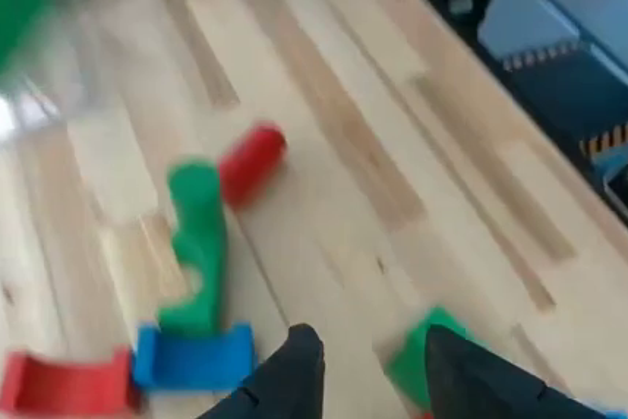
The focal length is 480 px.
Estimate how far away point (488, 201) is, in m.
0.363
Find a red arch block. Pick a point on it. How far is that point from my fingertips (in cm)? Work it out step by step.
Where the fingertips would meet: at (373, 351), depth ≈ 11.0 cm
Red arch block: at (50, 390), depth ≈ 24.7 cm
Forward = object depth − fingertip depth = 24.7 − 11.0 = 13.7 cm
Right of the fingertips ≈ -15.7 cm
Down from the fingertips ≈ 4.5 cm
Total distance = √(forward² + right² + down²) = √(13.7² + (-15.7)² + 4.5²) = 21.3 cm
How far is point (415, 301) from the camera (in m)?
0.314
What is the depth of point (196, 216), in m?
0.275
